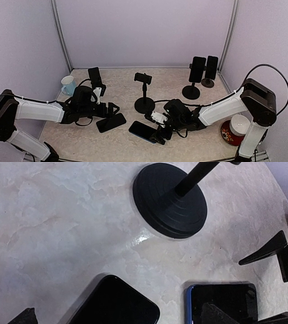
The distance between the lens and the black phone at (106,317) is 16 centimeters.
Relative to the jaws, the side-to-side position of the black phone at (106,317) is 1 centimeter to the left.
